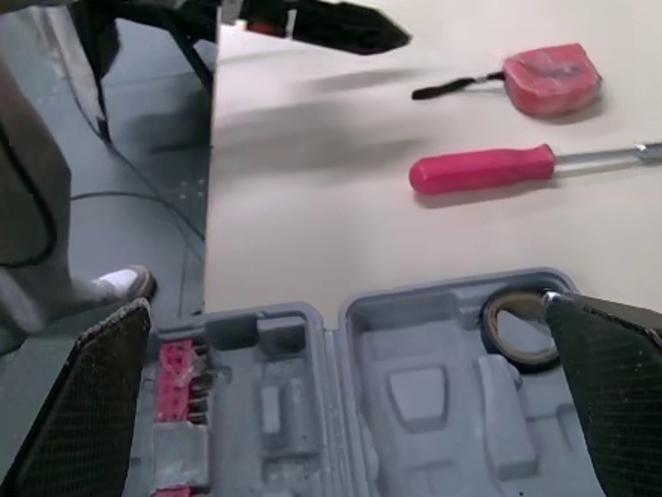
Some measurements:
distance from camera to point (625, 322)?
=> 3.2 inches
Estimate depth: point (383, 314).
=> 12.1 inches
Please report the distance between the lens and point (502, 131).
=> 15.7 inches
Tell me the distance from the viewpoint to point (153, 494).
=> 9.9 inches
